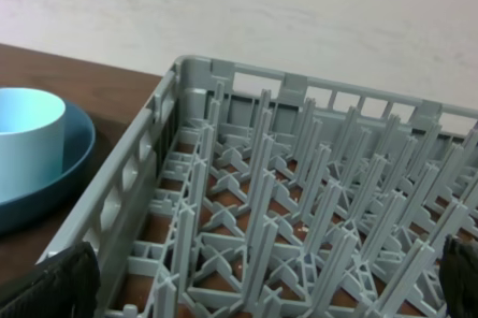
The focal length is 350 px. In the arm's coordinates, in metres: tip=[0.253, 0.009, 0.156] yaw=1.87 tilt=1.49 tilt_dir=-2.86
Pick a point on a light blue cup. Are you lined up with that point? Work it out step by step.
Light blue cup: at (4, 119)
Going straight down, the gripper lands: below the picture
Offset right in the picture: about -0.206 m
Offset up in the picture: about 0.198 m
Picture right, in the arm's axes = (cos(yaw), sin(yaw)) = (cos(1.87), sin(1.87)) = (-0.295, 0.956)
Picture up, in the arm's axes = (-sin(yaw), cos(yaw)) = (-0.956, -0.295)
Move = offset right * picture right + offset up * picture up = -0.206 * (-0.295, 0.956) + 0.198 * (-0.956, -0.295) = (-0.129, -0.255) m
Target = tip + move = (0.253, 0.009) + (-0.129, -0.255) = (0.124, -0.246) m
Length of the move = sqrt((-0.129)^2 + (-0.255)^2) = 0.286 m
Lined up (within 0.02 m)? 0.286 >= 0.02, so no
